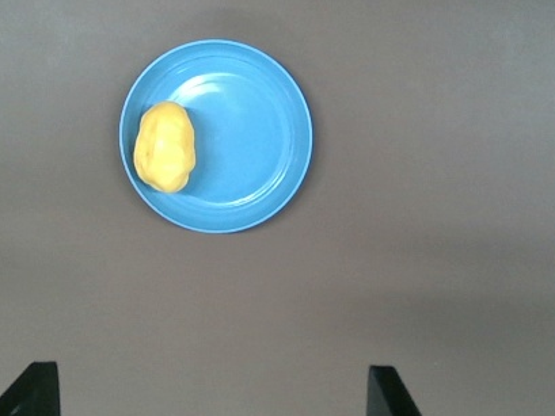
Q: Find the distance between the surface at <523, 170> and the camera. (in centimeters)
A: 56.5 centimeters
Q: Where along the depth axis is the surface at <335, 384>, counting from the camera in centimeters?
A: 61.0 centimeters
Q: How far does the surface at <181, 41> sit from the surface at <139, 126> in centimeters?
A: 9.9 centimeters
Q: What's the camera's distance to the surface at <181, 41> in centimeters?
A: 53.4 centimeters
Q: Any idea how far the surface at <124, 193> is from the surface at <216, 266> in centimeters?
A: 12.9 centimeters
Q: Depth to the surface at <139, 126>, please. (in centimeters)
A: 54.1 centimeters
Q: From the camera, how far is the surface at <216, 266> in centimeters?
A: 58.1 centimeters
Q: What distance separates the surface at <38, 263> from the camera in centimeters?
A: 57.8 centimeters
